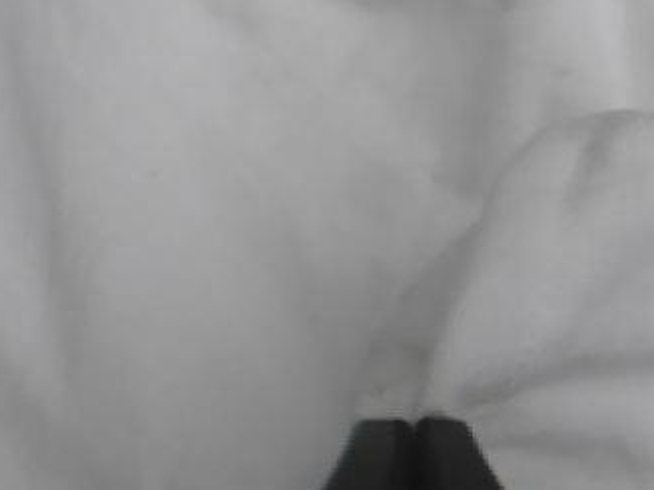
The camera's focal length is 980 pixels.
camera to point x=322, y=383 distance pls 198 millimeters
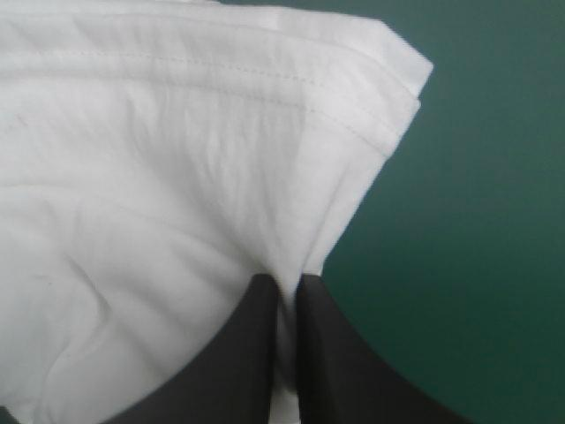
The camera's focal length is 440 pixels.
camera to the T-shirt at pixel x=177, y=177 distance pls 150 millimeters
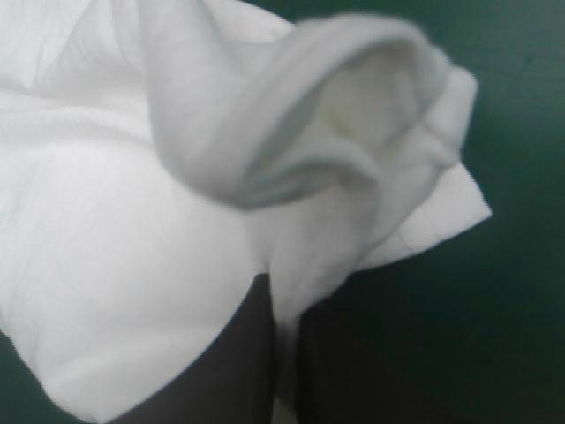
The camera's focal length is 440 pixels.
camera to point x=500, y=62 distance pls 101 millimeters
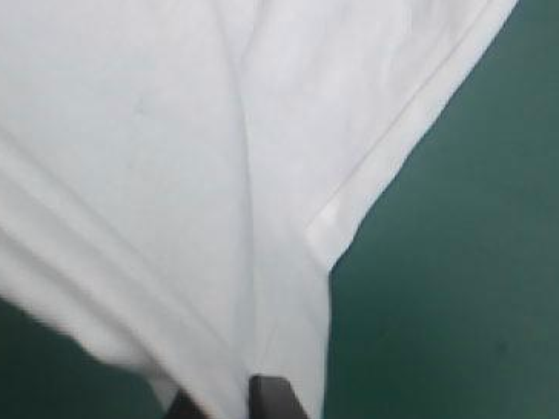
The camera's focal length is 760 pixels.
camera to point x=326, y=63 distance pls 254 millimeters
